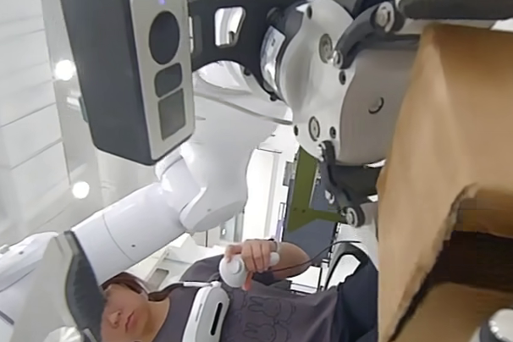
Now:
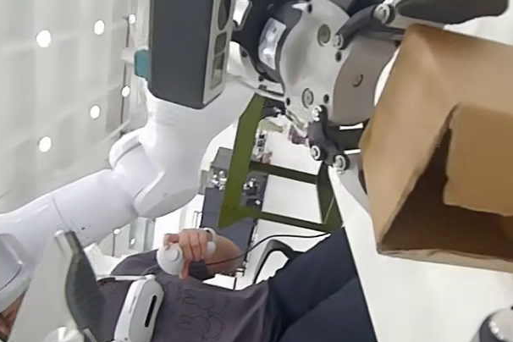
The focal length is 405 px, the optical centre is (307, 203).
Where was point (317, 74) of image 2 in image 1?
[322, 98]
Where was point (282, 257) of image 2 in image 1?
[353, 262]
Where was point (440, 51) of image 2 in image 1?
[460, 76]
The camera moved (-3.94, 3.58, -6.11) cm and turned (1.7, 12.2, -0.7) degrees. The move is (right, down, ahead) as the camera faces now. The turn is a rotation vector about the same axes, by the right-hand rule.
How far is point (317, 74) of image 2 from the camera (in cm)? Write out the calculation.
Match in image 1: (322, 98)
Lens distortion: small
Corrected for the turn = (322, 98) rotated by (-1.7, -12.2, 0.7) degrees = (236, 109)
Parallax in x = 236 - 317 = -81 px
Pixels from centre = 236 - 307 = -71 px
Depth = (focal length × move right - pixels from centre × move ahead) / parallax = (405 × (-3.94) - (-71) × (-6.11)) / (-81) = (-1595.7 - 433.81) / (-81) = -2029.51 / (-81) = 25.1 cm
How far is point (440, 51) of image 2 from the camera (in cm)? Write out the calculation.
Match in image 1: (460, 76)
Lens distortion: small
Corrected for the turn = (460, 76) rotated by (-1.7, -12.2, 0.7) degrees = (368, 97)
Parallax in x = 368 - 440 = -72 px
Pixels from centre = 368 - 307 = 61 px
Depth = (focal length × move right - pixels from centre × move ahead) / parallax = (405 × (-3.94) - 61 × (-6.11)) / (-72) = (-1595.7 - (-372.71)) / (-72) = -1222.99 / (-72) = 17.0 cm
